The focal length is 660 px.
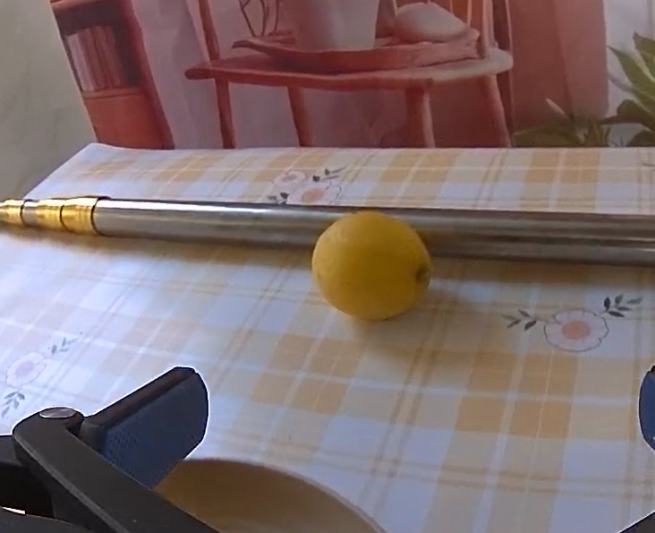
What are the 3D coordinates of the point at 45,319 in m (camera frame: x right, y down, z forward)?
(-0.193, 0.038, 0.428)

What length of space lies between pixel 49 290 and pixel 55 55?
96.7 cm

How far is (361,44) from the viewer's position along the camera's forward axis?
2.586 ft

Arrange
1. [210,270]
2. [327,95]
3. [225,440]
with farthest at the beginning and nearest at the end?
1. [327,95]
2. [210,270]
3. [225,440]

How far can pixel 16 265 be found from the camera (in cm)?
49.9

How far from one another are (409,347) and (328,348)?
0.042 meters

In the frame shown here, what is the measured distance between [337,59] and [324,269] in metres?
0.544

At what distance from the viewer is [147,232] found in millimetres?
471

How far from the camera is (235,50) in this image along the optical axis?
884 millimetres

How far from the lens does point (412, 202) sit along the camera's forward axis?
442 millimetres

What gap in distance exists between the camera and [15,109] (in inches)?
50.02

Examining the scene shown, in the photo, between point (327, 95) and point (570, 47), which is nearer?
point (570, 47)

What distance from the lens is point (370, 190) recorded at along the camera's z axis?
46.8 cm

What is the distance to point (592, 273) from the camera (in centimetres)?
33.7

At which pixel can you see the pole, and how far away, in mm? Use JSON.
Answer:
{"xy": [633, 227], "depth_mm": 320}

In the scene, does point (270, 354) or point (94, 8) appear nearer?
point (270, 354)

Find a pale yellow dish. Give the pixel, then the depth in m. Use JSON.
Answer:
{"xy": [275, 510], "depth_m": 0.250}

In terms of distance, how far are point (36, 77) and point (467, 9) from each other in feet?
3.088

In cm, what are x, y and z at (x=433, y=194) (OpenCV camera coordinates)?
(7.0, -4.8, 44.3)

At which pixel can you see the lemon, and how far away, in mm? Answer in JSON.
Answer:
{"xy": [371, 265], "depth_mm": 326}
